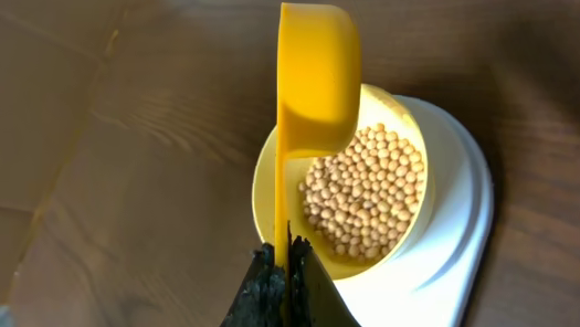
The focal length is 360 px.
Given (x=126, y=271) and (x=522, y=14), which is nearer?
(x=522, y=14)

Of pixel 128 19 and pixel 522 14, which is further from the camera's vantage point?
pixel 128 19

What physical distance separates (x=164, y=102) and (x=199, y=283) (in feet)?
1.001

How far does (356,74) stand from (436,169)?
0.381ft

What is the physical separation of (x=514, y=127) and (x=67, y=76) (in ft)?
2.802

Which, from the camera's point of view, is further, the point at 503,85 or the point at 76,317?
the point at 76,317

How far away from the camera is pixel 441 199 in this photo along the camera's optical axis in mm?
210

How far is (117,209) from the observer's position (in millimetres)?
554

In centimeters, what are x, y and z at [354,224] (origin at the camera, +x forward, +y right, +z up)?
(23.4, 4.1, -3.9)

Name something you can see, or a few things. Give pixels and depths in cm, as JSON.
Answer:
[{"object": "scoop", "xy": [318, 75], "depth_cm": 11.8}]

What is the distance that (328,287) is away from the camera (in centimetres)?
7.2

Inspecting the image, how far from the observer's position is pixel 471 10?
0.275m

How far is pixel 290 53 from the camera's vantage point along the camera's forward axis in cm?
11.9

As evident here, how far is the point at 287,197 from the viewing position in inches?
10.24

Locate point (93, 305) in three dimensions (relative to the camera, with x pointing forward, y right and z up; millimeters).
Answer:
(513, -286, -206)

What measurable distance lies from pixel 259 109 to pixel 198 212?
14.0cm

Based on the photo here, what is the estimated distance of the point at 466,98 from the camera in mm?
258

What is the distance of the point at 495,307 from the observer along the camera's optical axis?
0.214 metres
